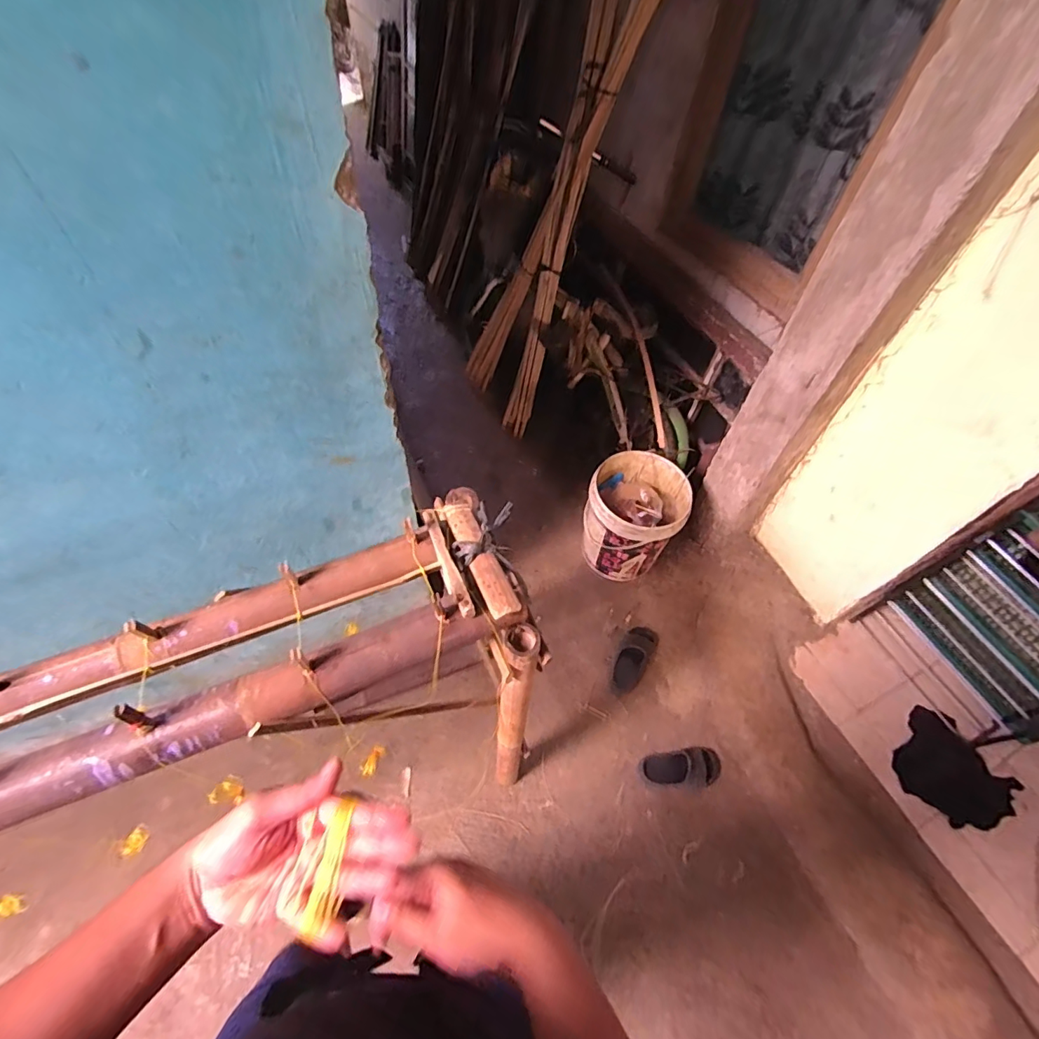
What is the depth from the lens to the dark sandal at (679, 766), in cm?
140.2
